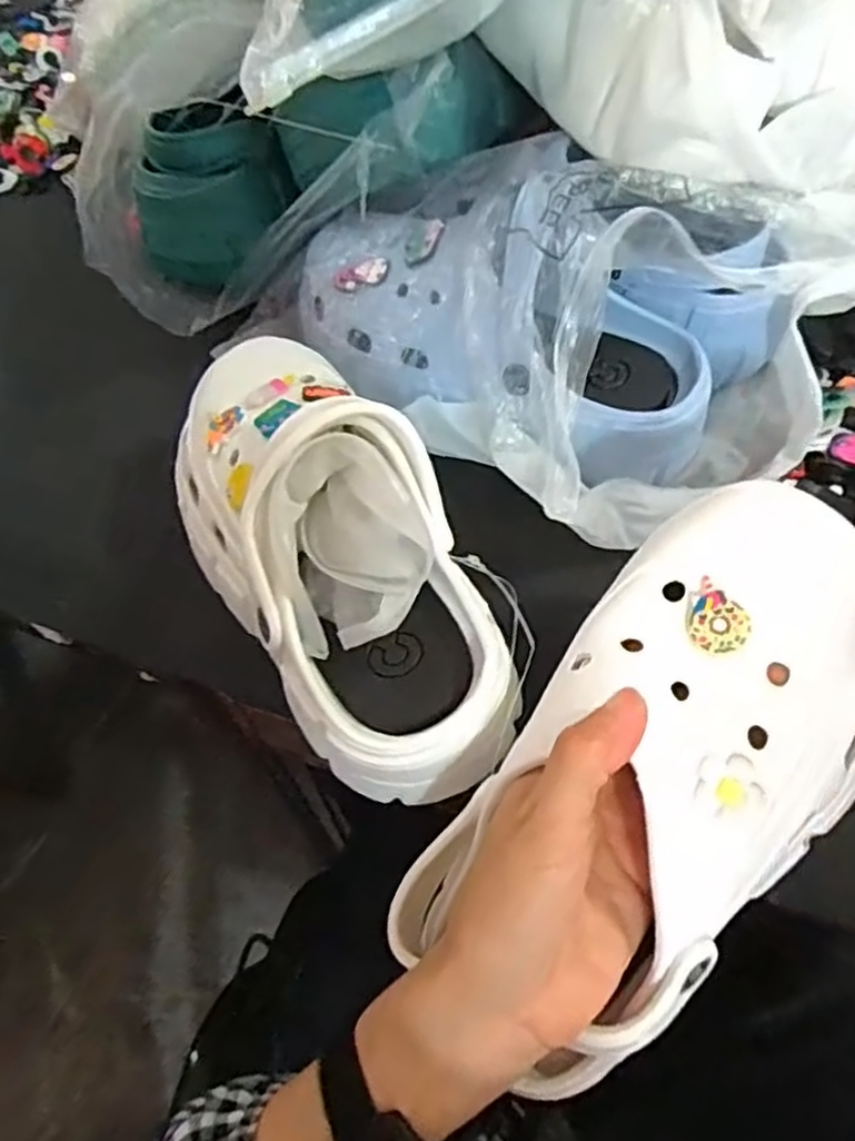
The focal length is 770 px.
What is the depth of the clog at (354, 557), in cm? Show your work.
Endpoints: (232, 346), (454, 794)
Physical size ≈ 22.0 cm
Apparent size = √((454 - 232)² + (794 - 346)²) = 500 px
Distance from the camera = focal length · physical size / apparent size = 770 · 22.0 / 500 = 33.9 cm
